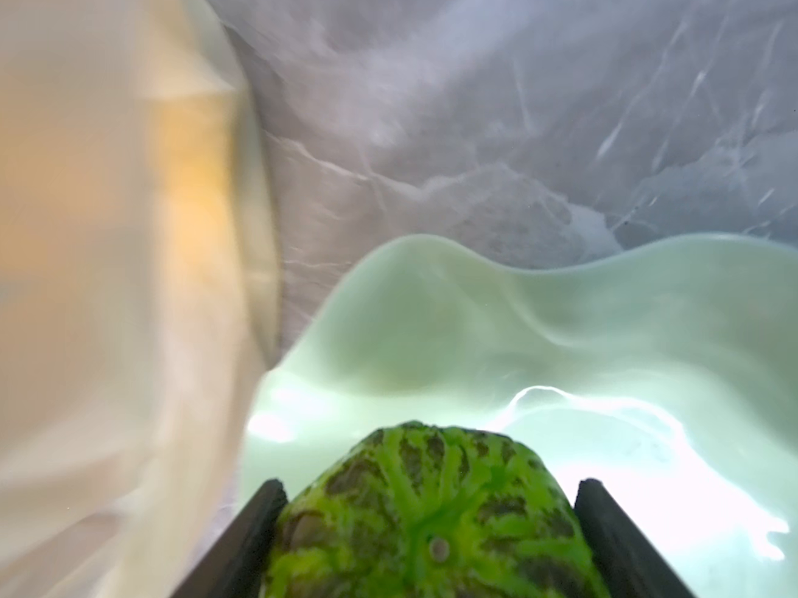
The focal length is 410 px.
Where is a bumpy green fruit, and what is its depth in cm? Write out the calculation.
Pixel: (429, 545)
Edges: (276, 533), (581, 533)
Span in the image = 581 − 276 = 305 px
Real span ≈ 5.3 cm
Distance = focal length × real span / span in the image = 410 × 5.3 / 305 = 7.1 cm
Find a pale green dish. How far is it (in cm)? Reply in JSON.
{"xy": [697, 371], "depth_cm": 12.4}
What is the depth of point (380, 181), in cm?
17.2
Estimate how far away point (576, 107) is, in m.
0.13
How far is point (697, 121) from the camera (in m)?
0.12
